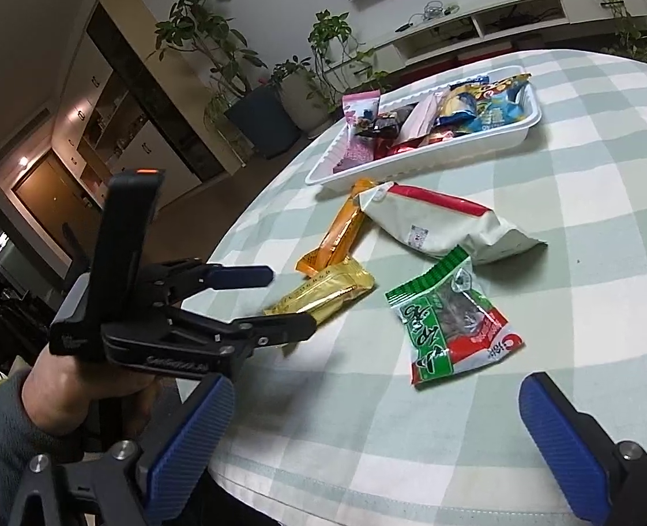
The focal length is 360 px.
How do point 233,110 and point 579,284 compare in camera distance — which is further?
point 233,110

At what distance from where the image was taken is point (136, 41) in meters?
2.391

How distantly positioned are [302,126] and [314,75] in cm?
38.8

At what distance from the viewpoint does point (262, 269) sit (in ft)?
0.983

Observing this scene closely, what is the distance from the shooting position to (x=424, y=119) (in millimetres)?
362

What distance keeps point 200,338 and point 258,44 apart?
2724mm

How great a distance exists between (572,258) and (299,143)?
254.6cm

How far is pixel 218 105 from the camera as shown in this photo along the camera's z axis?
107.05 inches

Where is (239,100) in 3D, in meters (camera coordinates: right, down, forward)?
(-0.651, -1.192, 2.383)

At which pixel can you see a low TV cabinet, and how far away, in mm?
(518, 19), 1371 mm

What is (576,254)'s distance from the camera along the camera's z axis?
174 millimetres

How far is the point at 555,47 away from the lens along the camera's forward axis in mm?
1391

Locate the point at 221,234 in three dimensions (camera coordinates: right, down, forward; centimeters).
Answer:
(-66.5, -18.5, 222.2)

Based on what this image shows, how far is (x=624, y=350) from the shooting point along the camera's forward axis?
120mm

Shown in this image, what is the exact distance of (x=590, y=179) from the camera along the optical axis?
0.203 meters

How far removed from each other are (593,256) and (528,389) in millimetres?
125

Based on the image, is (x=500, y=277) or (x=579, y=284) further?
(x=500, y=277)

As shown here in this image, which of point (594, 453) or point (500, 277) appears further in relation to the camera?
point (500, 277)

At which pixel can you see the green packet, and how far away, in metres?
[449,319], 0.189 metres
